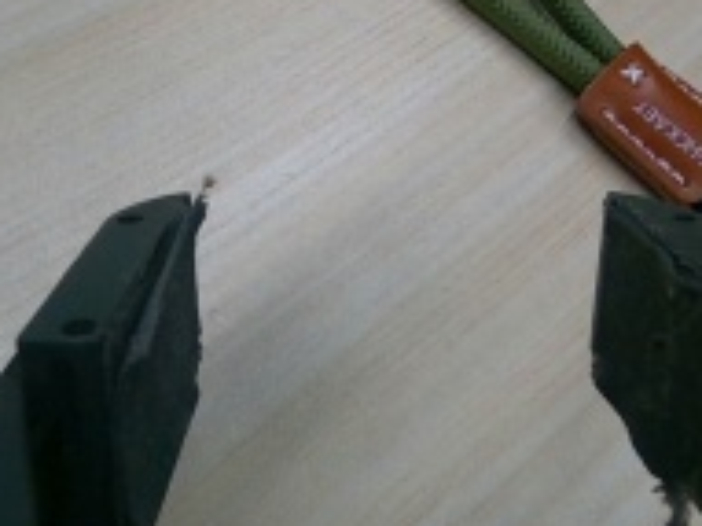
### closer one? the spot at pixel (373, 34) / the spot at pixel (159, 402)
Going with the spot at pixel (159, 402).

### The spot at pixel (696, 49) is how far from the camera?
The spot at pixel (696, 49) sits about 19.6 cm away.

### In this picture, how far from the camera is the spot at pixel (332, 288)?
Looks like 14.6 cm.

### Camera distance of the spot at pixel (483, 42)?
The spot at pixel (483, 42) sits about 17.8 cm away.

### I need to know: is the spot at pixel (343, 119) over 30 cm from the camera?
no

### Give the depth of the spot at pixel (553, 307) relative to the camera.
The spot at pixel (553, 307) sits about 15.7 cm away.

